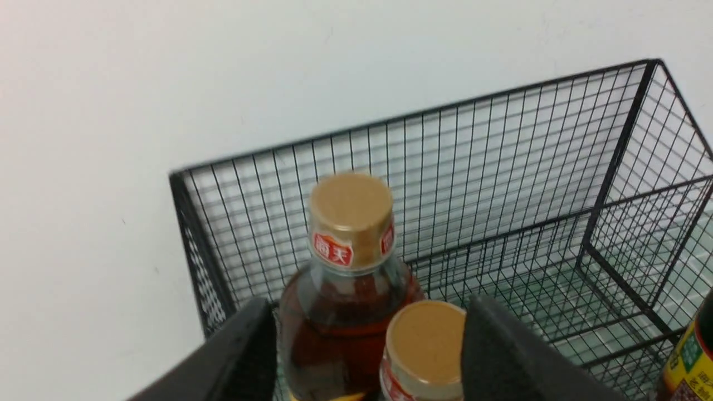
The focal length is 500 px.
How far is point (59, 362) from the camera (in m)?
0.381
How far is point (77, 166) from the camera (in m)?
0.285
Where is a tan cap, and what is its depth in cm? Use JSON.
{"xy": [350, 199], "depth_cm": 19.3}
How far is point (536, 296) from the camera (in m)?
0.494
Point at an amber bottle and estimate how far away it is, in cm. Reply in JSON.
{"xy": [345, 294], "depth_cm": 21.3}
